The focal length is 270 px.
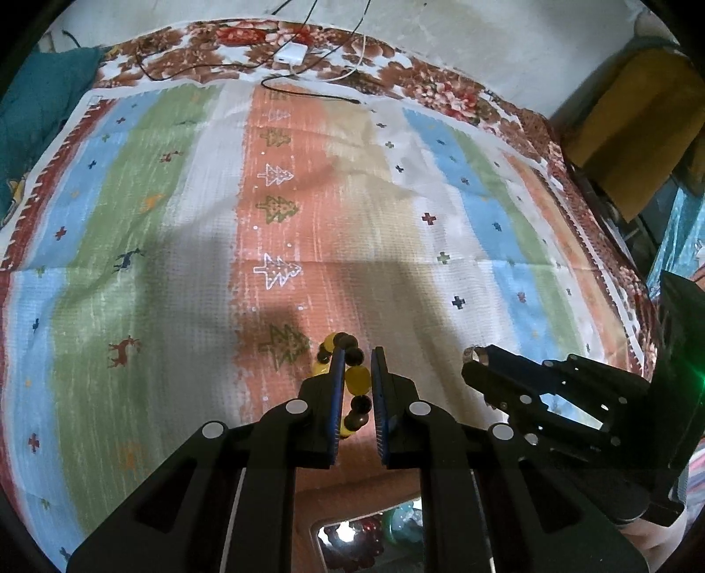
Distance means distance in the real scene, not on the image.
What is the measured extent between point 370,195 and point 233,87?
0.340 metres

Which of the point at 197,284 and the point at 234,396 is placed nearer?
the point at 234,396

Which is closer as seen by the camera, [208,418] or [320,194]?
[208,418]

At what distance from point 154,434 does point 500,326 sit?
36.6 cm

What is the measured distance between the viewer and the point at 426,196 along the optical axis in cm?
35.5

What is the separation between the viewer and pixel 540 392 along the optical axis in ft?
0.428

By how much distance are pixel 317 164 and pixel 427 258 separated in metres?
0.183

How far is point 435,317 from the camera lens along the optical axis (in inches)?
10.67

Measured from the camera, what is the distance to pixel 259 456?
0.181 feet

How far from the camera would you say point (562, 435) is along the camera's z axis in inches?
3.34

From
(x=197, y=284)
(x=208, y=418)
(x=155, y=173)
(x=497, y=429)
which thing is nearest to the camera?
(x=497, y=429)

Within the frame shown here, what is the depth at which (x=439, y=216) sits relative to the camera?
0.342 meters

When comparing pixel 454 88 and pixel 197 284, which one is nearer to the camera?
pixel 197 284

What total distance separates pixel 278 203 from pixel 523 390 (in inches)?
10.15

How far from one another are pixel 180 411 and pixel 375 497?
0.147 metres

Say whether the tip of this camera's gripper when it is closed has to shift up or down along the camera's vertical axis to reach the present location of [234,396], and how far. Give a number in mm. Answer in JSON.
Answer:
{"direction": "down", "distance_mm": 43}

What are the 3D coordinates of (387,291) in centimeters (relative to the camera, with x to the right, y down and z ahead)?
(2.9, 0.0, 26.5)

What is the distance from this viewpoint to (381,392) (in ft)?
0.292

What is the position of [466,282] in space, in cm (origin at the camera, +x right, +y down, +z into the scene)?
(13.0, -1.1, 30.6)

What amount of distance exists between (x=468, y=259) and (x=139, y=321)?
1.185 feet

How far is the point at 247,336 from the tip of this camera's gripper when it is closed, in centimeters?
11.1

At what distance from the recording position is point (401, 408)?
7.9cm

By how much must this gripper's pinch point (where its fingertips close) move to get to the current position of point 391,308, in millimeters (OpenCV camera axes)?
(32, -19, 128)

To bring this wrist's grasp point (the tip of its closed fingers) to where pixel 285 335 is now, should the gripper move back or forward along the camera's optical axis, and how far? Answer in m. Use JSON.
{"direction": "forward", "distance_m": 0.081}

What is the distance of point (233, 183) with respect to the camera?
26.0cm

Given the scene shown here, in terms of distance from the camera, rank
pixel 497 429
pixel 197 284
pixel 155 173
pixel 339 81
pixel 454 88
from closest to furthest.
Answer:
pixel 497 429, pixel 197 284, pixel 155 173, pixel 339 81, pixel 454 88

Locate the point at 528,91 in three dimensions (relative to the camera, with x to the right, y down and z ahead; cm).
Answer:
(72.6, -84.8, 74.1)
